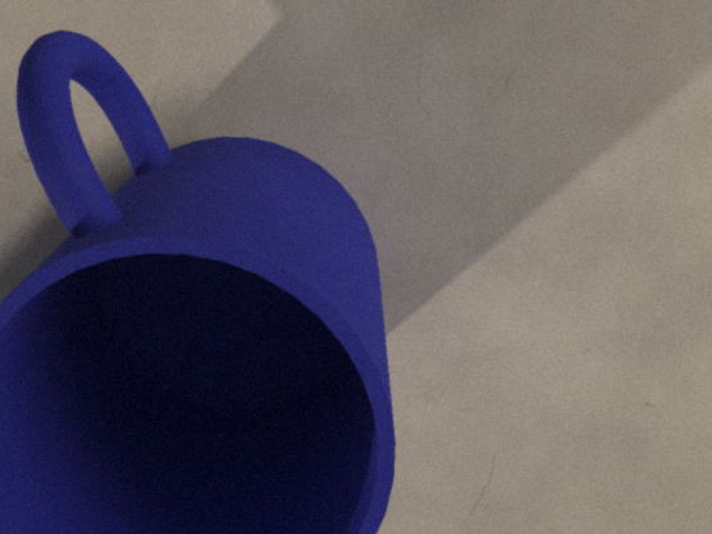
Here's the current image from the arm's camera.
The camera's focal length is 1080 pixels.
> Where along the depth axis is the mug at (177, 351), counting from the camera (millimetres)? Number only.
295
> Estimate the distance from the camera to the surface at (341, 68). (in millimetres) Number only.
278
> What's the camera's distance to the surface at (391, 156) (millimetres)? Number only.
285
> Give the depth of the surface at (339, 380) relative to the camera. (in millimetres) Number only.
284
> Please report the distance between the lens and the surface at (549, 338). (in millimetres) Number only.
298
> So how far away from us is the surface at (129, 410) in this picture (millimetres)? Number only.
274
